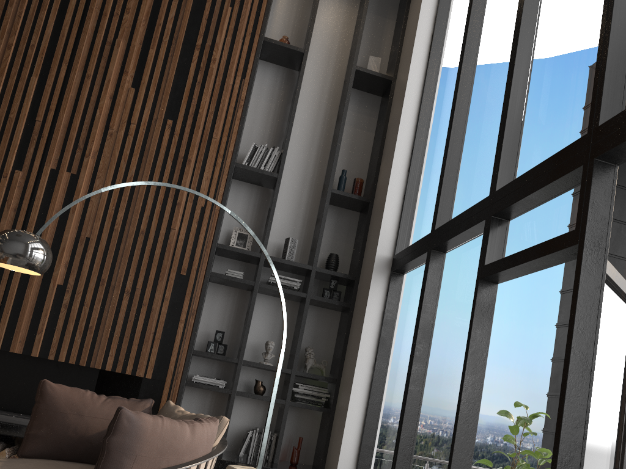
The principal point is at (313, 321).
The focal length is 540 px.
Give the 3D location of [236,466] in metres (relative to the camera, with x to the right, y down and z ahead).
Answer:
(-0.56, 1.06, 3.90)

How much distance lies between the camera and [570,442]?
219 cm

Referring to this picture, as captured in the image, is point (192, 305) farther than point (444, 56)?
No

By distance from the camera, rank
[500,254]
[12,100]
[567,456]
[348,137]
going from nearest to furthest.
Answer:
[567,456] → [500,254] → [12,100] → [348,137]

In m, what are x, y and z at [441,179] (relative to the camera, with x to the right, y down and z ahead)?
(0.99, -1.10, 4.14)

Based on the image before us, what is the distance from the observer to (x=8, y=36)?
4.67 m

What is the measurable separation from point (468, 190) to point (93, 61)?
3.50 meters

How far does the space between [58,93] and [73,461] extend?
3.21 m

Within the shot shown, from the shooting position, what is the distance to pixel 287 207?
555 centimetres

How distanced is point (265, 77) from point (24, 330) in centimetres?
347

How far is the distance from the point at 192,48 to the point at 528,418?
4.69 metres

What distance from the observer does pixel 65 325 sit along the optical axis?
14.9ft

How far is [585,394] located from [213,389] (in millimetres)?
3359

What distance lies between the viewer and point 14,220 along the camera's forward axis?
179 inches

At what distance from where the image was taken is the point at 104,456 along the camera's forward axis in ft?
8.19

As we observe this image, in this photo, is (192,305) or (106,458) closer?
(106,458)

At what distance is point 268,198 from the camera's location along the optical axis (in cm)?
551

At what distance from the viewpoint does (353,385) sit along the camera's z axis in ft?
15.5

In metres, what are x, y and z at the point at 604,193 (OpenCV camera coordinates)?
(1.28, -0.56, 2.35)

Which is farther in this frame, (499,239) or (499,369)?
(499,369)

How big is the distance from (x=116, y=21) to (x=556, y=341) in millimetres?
5741

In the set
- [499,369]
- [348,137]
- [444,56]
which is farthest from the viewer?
[499,369]

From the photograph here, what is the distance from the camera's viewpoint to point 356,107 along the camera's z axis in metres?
5.82
